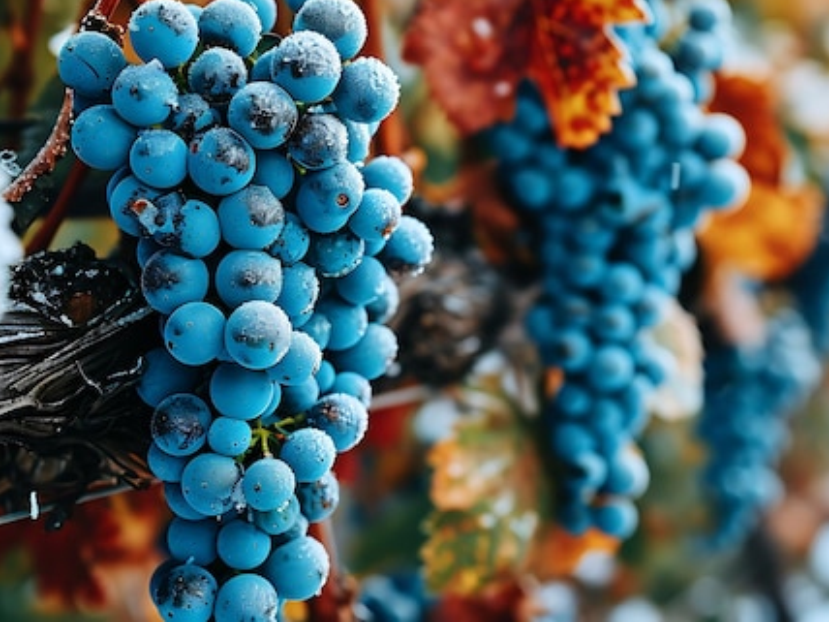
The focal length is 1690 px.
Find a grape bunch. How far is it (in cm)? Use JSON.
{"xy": [616, 260], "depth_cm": 48.6}
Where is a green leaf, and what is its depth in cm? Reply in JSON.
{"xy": [485, 497], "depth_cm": 48.2}
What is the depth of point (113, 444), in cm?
38.2
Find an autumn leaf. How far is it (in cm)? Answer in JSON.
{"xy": [527, 28], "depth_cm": 46.2}
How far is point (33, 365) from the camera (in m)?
0.359
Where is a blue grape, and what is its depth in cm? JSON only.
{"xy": [334, 22], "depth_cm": 35.6}
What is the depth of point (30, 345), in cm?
35.8
